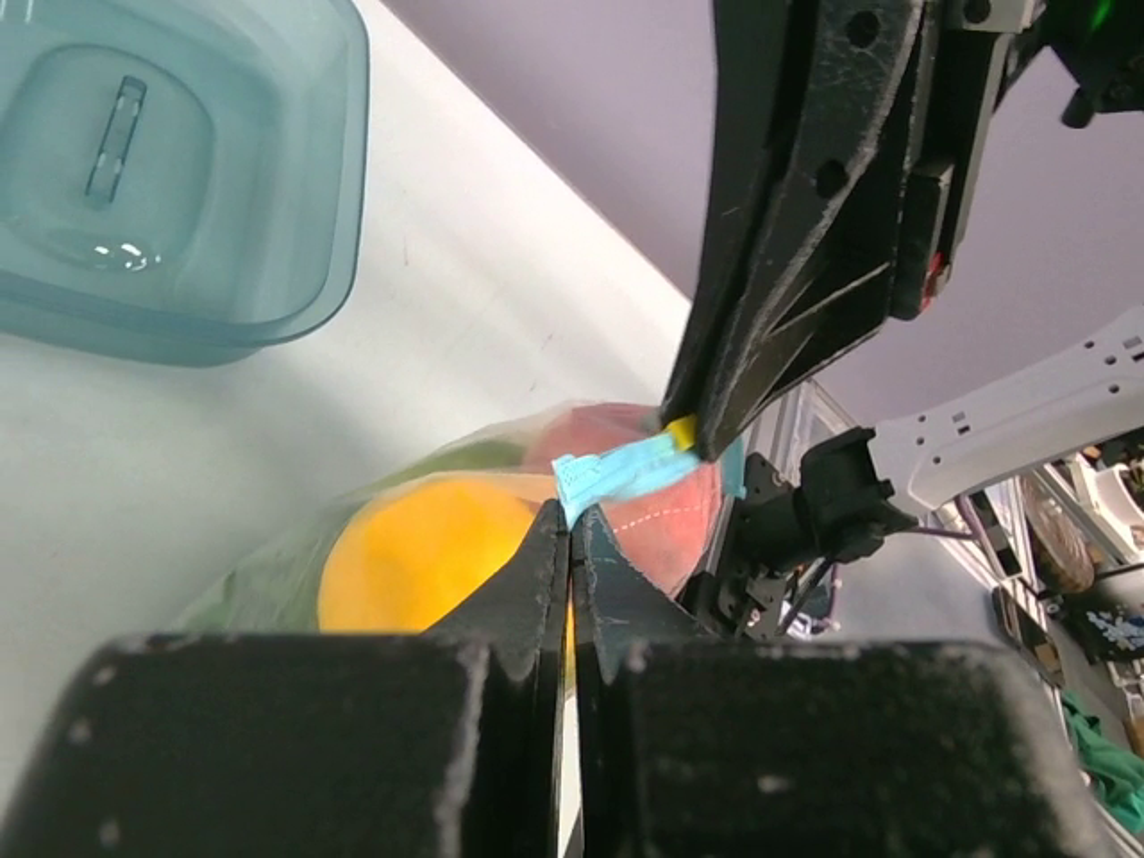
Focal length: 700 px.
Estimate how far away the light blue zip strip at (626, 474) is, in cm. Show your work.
Physical size: about 1.5 cm
Opposite edges: (616, 448), (635, 498)
Apparent size = sqrt((635 - 616)^2 + (498 - 448)^2) = 53 px
Depth = focal length * physical size / apparent size = 700 * 1.5 / 53 = 19.8 cm
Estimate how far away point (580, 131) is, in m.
0.761
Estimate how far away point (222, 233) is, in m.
0.443
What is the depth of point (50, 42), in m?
0.429
